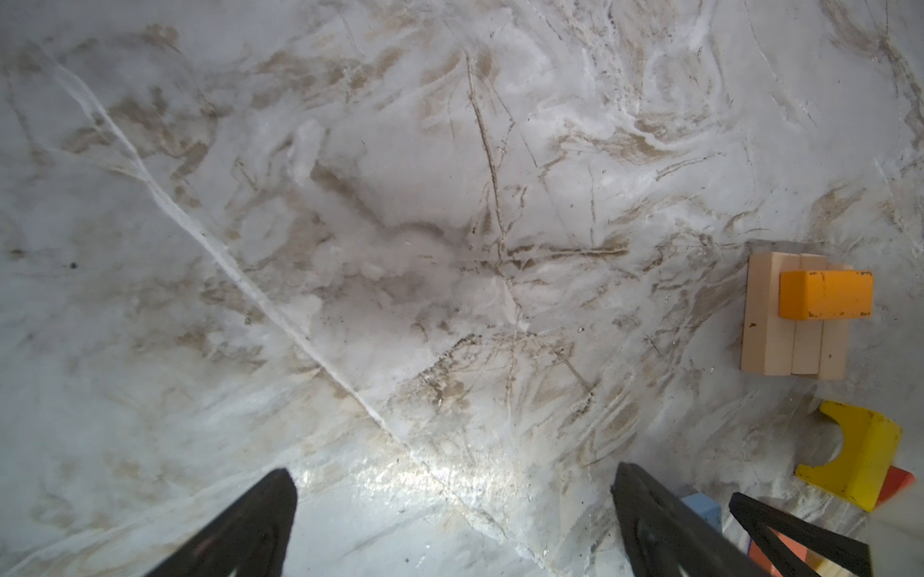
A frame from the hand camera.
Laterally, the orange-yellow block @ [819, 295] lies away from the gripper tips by 22.5 centimeters to the right.
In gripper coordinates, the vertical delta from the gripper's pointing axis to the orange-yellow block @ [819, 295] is 0.2 centimeters up.
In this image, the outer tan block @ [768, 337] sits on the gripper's right.
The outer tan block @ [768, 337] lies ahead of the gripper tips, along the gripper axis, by 11.6 centimeters.
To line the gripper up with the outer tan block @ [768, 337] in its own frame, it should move 20.3 centimeters to the right and 2.6 centimeters down.
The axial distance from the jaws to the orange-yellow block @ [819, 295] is 11.8 centimeters.
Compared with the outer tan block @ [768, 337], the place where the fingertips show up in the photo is lower.
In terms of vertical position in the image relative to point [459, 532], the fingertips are further up.
